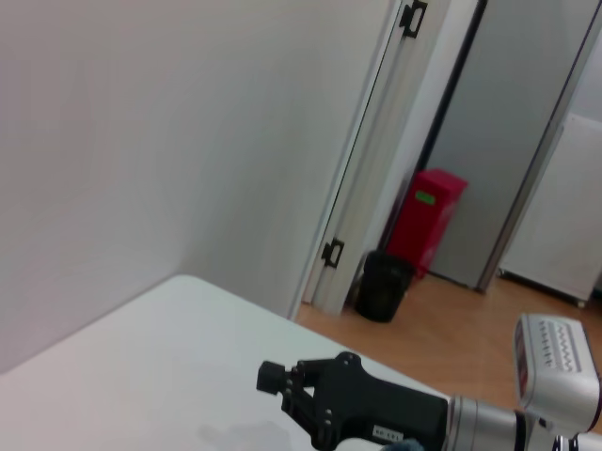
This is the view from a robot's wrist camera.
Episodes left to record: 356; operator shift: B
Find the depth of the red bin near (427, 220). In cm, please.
about 269.3cm

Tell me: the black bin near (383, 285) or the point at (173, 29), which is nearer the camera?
the point at (173, 29)

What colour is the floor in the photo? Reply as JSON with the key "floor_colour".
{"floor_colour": "orange-brown"}

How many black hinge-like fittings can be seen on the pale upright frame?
There are two black hinge-like fittings on the frame.

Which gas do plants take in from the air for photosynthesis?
Plants take in carbon dioxide for photosynthesis.

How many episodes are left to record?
356 episodes

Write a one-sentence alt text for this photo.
A black and silver robotic device beside a white tabletop, with a red container and a black bin in the background.

